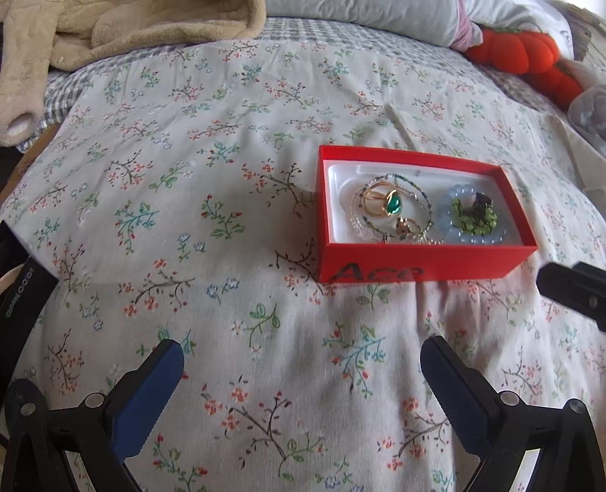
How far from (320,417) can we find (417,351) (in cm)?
8.6

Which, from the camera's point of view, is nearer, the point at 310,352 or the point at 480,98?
the point at 310,352

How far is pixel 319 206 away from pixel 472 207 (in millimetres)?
125

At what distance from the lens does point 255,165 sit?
25.7 cm

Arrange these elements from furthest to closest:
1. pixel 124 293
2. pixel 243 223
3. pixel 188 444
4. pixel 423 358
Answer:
1. pixel 243 223
2. pixel 124 293
3. pixel 188 444
4. pixel 423 358

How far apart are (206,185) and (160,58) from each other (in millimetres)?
335

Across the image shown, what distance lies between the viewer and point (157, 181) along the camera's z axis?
0.237m

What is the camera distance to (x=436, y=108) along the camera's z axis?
364mm

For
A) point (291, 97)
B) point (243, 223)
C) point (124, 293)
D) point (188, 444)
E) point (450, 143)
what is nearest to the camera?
point (188, 444)

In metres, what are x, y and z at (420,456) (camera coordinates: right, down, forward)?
(0.080, 0.137, 0.138)

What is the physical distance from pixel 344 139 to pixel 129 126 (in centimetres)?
29.1

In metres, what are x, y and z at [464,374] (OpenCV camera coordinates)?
(0.054, 0.041, 0.076)

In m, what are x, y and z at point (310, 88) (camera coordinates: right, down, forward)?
(0.009, -0.247, 0.358)

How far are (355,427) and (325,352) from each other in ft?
0.188

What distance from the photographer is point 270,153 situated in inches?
10.54

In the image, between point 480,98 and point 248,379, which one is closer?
point 248,379

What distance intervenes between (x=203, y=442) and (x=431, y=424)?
0.508 ft

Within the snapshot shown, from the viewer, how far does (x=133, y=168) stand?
0.799ft

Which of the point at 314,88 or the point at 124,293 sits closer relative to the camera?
the point at 124,293

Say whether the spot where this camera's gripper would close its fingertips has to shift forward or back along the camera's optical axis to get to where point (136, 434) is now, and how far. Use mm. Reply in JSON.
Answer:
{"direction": "back", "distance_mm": 70}

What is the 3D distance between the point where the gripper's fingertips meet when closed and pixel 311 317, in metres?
0.064

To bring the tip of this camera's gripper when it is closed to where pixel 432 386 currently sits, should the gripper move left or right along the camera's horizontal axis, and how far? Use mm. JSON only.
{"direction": "right", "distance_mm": 52}

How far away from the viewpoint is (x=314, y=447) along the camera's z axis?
0.468ft

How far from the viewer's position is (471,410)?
0.064m

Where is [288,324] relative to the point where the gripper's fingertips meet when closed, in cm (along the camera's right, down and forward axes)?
(-1.0, 1.4, 5.7)

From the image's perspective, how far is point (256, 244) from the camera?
21.3cm

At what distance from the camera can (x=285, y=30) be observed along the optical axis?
16.16 inches
